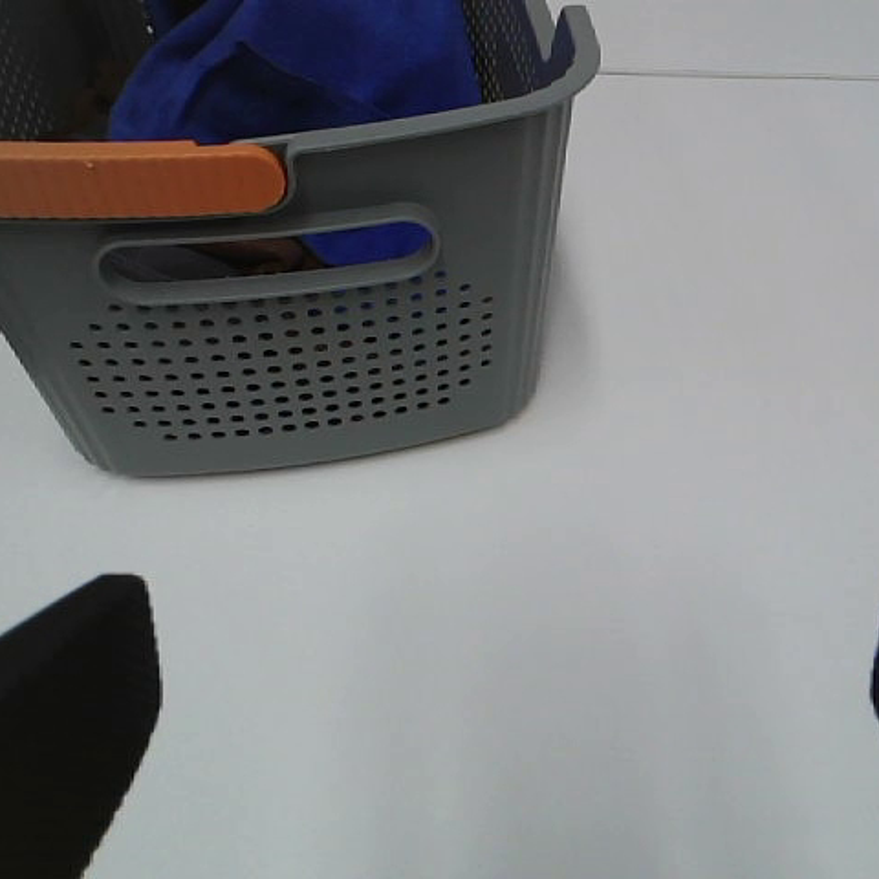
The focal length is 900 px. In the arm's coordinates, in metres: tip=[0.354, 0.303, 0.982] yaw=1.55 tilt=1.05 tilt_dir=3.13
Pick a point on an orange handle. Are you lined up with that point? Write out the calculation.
Orange handle: at (110, 178)
Going straight down, the gripper lands: below the image
Error right in the image ~ -0.130 m
Error up in the image ~ 0.188 m
Image right, in the arm's axes = (cos(yaw), sin(yaw)) = (cos(1.55), sin(1.55)) = (0.021, 1.000)
Image up, in the arm's axes = (-sin(yaw), cos(yaw)) = (-1.000, 0.021)
Move = error right * image right + error up * image up = -0.130 * (0.021, 1.000) + 0.188 * (-1.000, 0.021) = (-0.191, -0.126) m
Target = tip + move = (0.354, 0.303) + (-0.191, -0.126) = (0.163, 0.177) m
Distance to move = sqrt((-0.191)**2 + (-0.126)**2) = 0.229 m
Lined up (within 0.02 m)? 0.229 >= 0.02, so no
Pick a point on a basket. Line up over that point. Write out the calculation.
Basket: at (303, 365)
Going straight down, the gripper lands: below the image
Error right in the image ~ -0.088 m
Error up in the image ~ 0.204 m
Image right, in the arm's axes = (cos(yaw), sin(yaw)) = (cos(1.55), sin(1.55)) = (0.021, 1.000)
Image up, in the arm's axes = (-sin(yaw), cos(yaw)) = (-1.000, 0.021)
Move = error right * image right + error up * image up = -0.088 * (0.021, 1.000) + 0.204 * (-1.000, 0.021) = (-0.206, -0.084) m
Target = tip + move = (0.354, 0.303) + (-0.206, -0.084) = (0.148, 0.219) m
Distance to move = sqrt((-0.206)**2 + (-0.084)**2) = 0.222 m
Lined up already (within 0.02 m)? 0.222 >= 0.02, so no
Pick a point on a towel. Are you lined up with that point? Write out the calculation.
Towel: at (282, 74)
Going straight down, the gripper lands: below the image
Error right in the image ~ -0.116 m
Error up in the image ~ 0.363 m
Image right, in the arm's axes = (cos(yaw), sin(yaw)) = (cos(1.55), sin(1.55)) = (0.021, 1.000)
Image up, in the arm's axes = (-sin(yaw), cos(yaw)) = (-1.000, 0.021)
Move = error right * image right + error up * image up = -0.116 * (0.021, 1.000) + 0.363 * (-1.000, 0.021) = (-0.365, -0.108) m
Target = tip + move = (0.354, 0.303) + (-0.365, -0.108) = (-0.011, 0.195) m
Distance to move = sqrt((-0.365)**2 + (-0.108)**2) = 0.381 m
Lined up (within 0.02 m)? 0.381 >= 0.02, so no
